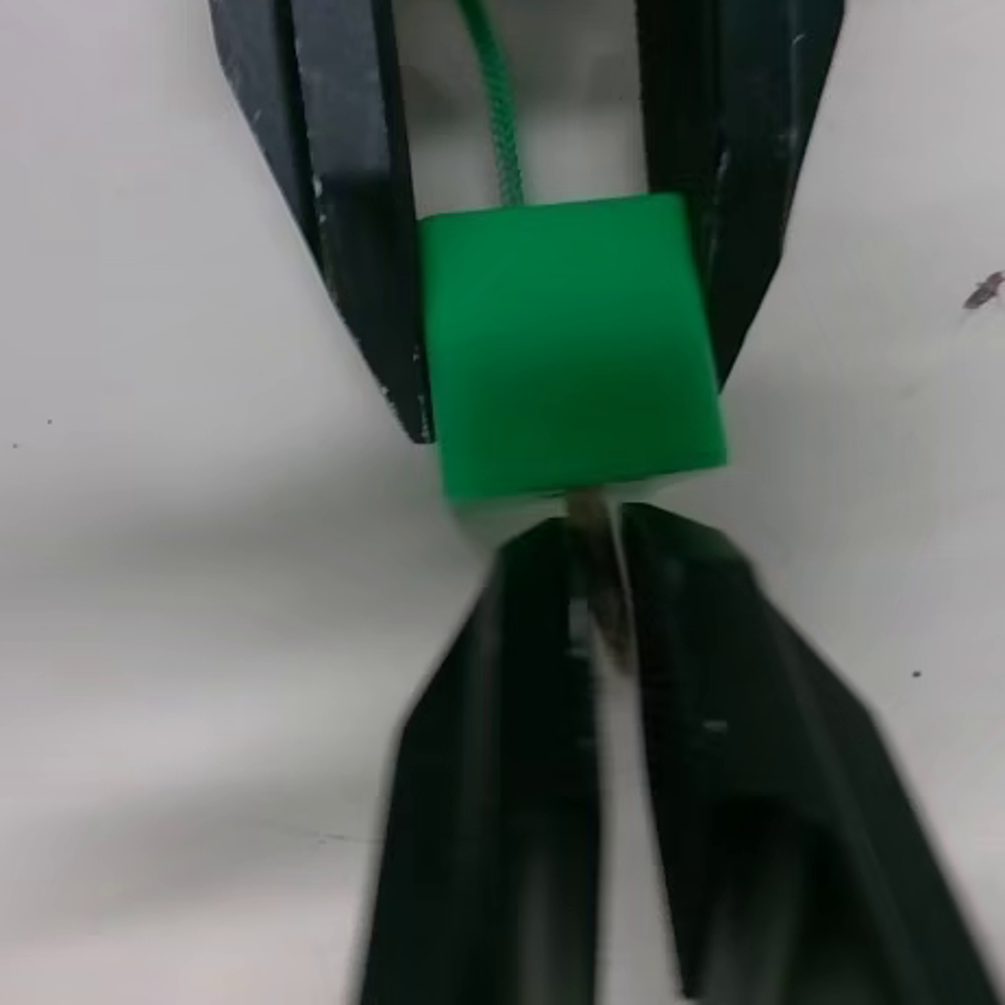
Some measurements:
Q1. Estimate the camera's range to the lime green block at pixel column 568, row 346. (in mm) Tell me briefly.
A1. Somewhere near 84 mm.

Q2. Looking at the lime green block at pixel column 568, row 346, how wide is it (mm)? Tell me briefly.
A2. About 28 mm, judging by the image.

